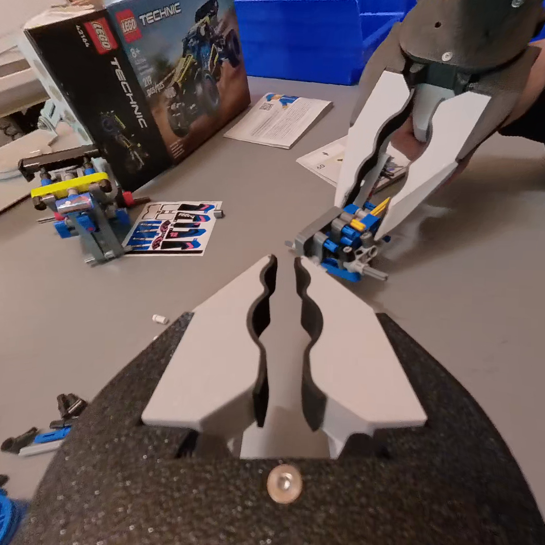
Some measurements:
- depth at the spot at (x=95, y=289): 0.246 m.
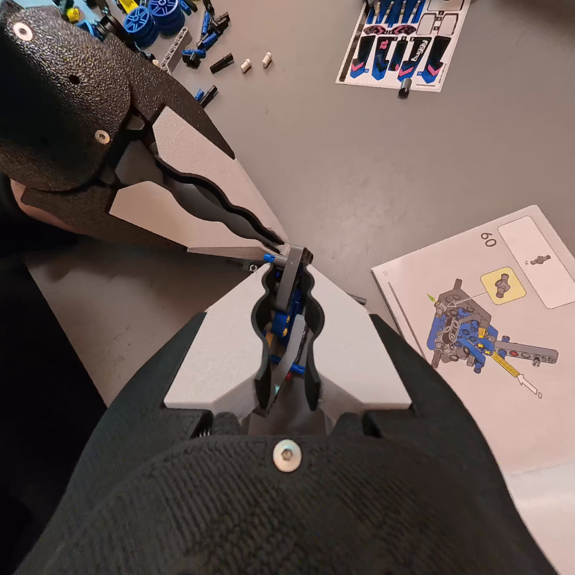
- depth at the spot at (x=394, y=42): 0.190 m.
